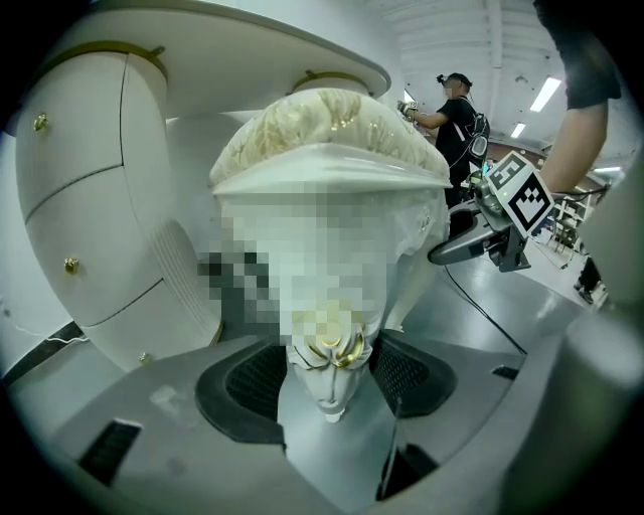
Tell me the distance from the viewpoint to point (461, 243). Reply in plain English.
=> The depth of point (461, 243) is 6.0 inches.
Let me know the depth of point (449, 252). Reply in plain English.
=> In camera coordinates, point (449, 252) has a depth of 6.4 inches.
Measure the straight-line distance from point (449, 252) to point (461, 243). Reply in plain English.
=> The distance from point (449, 252) to point (461, 243) is 0.8 inches.
